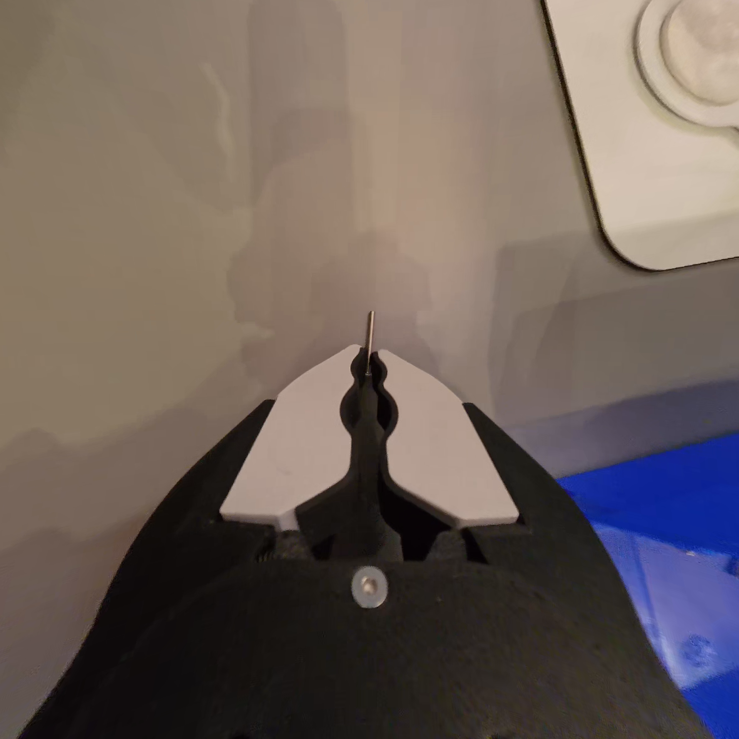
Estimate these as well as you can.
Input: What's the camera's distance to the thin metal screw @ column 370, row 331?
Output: Approx. 5.8 inches
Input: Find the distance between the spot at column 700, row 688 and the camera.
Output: Approx. 5.8 inches
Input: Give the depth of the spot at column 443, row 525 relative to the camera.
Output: Approx. 2.5 inches
